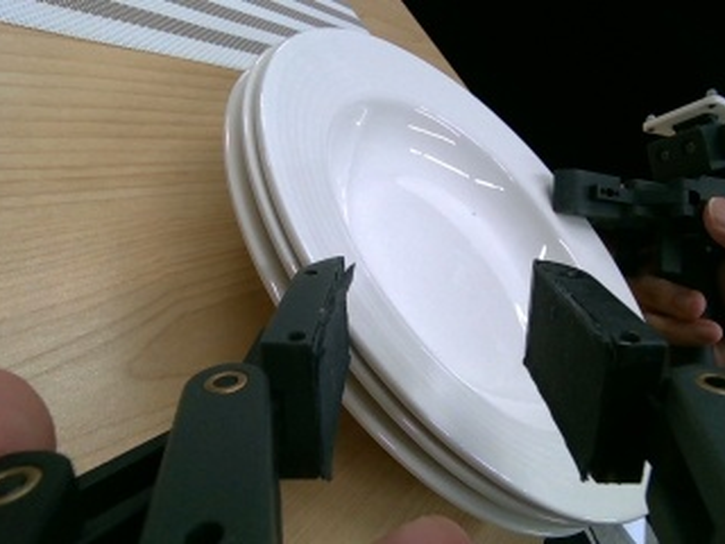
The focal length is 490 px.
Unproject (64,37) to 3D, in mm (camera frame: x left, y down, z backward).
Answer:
(101, -80, -174)

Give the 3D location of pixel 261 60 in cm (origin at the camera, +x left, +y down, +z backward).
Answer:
(3.4, -7.1, -16.8)

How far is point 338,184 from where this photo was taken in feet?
0.606

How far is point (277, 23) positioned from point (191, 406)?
0.936 ft

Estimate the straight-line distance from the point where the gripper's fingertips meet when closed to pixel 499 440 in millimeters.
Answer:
38

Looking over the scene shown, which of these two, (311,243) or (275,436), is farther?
(311,243)

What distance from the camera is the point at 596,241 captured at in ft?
0.870

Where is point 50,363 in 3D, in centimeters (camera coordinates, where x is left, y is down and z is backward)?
(7.0, 2.1, -11.6)

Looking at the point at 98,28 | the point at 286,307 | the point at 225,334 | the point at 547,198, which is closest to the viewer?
the point at 286,307

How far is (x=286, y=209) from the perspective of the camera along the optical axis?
0.120 m

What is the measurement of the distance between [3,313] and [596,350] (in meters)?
0.124

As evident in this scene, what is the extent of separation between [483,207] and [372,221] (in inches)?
2.81

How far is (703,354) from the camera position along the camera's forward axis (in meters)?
0.276

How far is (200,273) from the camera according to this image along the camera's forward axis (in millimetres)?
157

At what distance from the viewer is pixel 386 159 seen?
0.721 feet

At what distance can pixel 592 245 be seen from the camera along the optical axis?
0.259m

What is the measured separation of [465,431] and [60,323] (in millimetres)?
99

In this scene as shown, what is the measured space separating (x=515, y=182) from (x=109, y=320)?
189mm

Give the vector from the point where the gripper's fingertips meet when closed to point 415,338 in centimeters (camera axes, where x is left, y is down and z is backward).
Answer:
(0.4, 1.0, -1.3)

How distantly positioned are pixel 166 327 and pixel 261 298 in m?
0.036

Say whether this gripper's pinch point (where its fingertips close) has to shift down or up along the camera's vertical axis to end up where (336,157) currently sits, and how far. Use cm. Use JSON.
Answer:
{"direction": "up", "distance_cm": 5.0}

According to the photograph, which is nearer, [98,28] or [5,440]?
[5,440]

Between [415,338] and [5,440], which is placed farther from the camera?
[415,338]

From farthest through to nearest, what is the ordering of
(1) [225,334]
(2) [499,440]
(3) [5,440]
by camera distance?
(1) [225,334] → (2) [499,440] → (3) [5,440]

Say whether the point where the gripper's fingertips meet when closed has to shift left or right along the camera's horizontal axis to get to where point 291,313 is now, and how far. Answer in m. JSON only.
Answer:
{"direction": "left", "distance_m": 0.029}

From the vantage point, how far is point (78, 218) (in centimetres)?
14.0

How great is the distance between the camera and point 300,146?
152 millimetres
